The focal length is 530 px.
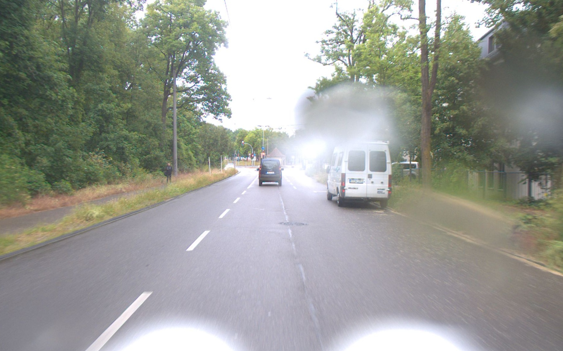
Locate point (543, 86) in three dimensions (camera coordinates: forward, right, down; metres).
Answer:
(16.92, 8.46, -2.74)

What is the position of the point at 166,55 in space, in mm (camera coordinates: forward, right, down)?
(55315, -12126, -12096)

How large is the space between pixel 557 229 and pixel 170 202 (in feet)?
53.3

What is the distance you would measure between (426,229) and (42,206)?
14995 mm

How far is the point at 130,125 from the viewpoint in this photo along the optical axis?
50103 millimetres

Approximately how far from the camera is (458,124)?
94.6 feet

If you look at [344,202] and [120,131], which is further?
[120,131]

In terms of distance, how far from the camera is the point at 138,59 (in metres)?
50.0

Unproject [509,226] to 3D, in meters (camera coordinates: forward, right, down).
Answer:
(11.17, 4.84, 1.03)

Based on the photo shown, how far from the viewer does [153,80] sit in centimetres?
5702

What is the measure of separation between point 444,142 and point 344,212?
12.9 metres

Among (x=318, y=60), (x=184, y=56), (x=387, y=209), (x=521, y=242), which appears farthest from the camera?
(x=184, y=56)

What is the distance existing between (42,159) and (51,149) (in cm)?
67

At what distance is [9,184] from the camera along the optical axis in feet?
62.0

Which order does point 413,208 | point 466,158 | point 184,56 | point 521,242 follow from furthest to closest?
1. point 184,56
2. point 466,158
3. point 413,208
4. point 521,242

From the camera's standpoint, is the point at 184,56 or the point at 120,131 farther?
the point at 184,56

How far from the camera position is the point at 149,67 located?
191ft

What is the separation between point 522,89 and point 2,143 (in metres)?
20.4

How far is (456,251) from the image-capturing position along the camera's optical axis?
984 centimetres

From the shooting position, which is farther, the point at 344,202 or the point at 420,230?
the point at 344,202

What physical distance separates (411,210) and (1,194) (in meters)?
14.4

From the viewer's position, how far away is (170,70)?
57.0 meters

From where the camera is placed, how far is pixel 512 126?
2016 cm
